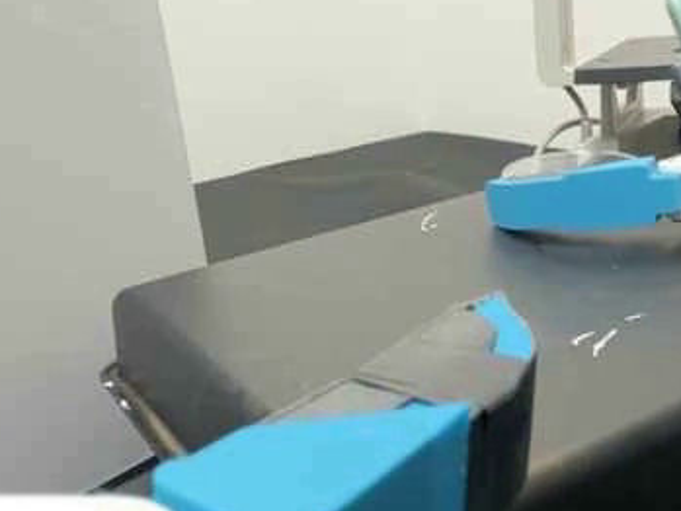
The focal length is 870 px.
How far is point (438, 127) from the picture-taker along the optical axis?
1.476m

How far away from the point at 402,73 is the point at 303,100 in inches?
8.04

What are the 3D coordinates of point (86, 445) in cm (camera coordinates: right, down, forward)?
(-14.1, 10.6, 50.0)

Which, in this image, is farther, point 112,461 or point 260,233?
point 260,233

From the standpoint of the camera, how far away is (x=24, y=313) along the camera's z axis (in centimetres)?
46.3

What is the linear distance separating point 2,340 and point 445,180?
2.510 ft

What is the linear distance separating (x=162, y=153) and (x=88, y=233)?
0.198 ft

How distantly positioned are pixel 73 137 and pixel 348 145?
1.010m

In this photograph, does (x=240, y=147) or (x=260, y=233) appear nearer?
(x=260, y=233)

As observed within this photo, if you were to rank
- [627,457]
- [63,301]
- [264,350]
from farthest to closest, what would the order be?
[63,301], [264,350], [627,457]

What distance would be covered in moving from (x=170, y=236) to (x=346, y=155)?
0.909 m

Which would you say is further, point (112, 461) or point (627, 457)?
point (112, 461)

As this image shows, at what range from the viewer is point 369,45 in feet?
4.703

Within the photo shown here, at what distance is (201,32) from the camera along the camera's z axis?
126.2 centimetres

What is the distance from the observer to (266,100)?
1.347 metres

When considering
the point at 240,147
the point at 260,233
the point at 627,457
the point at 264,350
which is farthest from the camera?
the point at 240,147

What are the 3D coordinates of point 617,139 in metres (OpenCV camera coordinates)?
(0.227, -0.095, 0.705)

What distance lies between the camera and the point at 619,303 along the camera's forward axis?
0.364 meters

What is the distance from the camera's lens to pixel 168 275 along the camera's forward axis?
50.9 centimetres

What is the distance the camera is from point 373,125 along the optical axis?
58.09 inches

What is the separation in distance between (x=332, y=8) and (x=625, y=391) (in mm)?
1174

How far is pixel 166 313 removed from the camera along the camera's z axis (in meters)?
0.419

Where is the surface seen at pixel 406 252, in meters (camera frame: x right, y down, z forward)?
(0.035, -0.002, 0.461)
